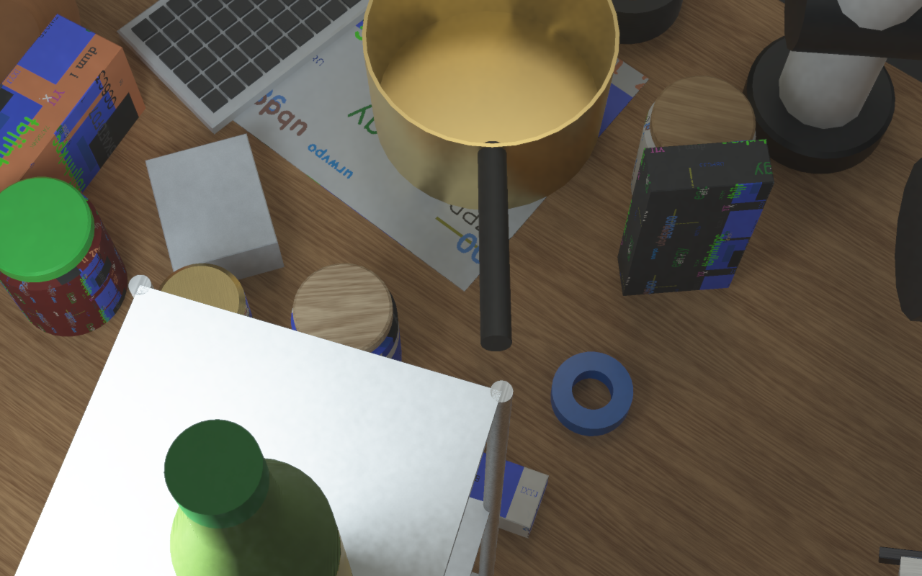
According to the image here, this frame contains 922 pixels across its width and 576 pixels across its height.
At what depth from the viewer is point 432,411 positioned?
69.3cm

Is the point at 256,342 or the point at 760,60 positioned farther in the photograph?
the point at 760,60

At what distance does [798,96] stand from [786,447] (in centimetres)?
28.1

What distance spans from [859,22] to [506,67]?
0.325 metres

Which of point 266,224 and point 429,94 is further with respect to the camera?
point 429,94

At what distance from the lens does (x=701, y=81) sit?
1.121 meters

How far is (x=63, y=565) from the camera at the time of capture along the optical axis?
0.665 metres

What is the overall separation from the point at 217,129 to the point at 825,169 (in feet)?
1.664

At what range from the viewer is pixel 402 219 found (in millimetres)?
1207

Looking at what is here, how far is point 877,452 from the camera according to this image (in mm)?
1131

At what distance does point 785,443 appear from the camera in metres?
1.134

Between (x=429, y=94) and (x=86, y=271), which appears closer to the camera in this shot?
(x=86, y=271)

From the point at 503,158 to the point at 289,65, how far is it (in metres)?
0.248

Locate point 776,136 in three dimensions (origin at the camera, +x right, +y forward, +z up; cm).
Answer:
(25.7, 120.1, 12.4)

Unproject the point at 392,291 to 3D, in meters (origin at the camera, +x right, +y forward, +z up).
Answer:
(-0.055, 1.183, -0.003)

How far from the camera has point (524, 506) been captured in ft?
3.545

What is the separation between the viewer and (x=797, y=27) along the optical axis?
1.075 m
